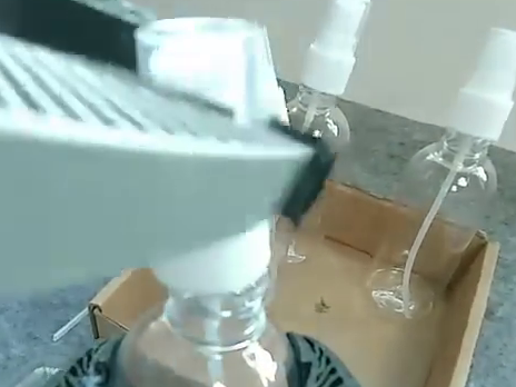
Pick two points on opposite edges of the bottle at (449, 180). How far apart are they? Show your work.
True size ~ 14.9 cm
Endpoints: (397, 312), (509, 31)
Size in pixels = sqrt((509 - 397)**2 + (312 - 31)**2) = 302 px
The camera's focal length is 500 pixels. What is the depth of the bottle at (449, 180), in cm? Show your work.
Depth = focal length * true size / size in pixels = 500 * 14.9 / 302 = 24.7 cm
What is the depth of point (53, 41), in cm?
8.9
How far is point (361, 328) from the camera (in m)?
0.27
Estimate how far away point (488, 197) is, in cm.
22.9
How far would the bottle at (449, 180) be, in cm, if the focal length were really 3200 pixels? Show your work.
Depth = focal length * true size / size in pixels = 3200 * 14.9 / 302 = 157.9 cm
